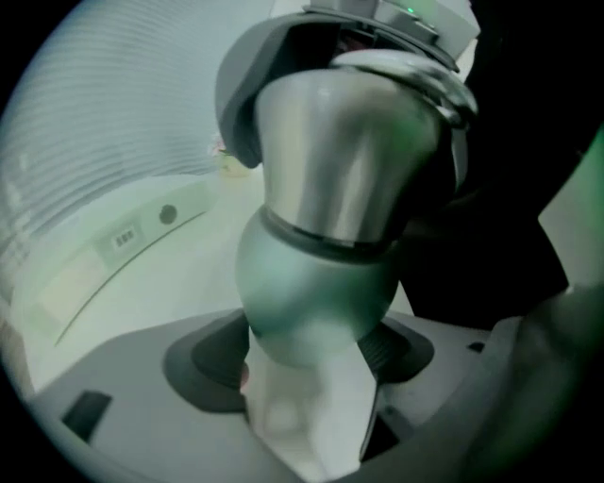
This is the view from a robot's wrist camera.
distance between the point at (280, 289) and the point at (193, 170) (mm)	649
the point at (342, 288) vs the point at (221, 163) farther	point at (221, 163)
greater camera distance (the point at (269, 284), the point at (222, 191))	point at (222, 191)
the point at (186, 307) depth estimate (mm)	98
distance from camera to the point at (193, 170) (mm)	446
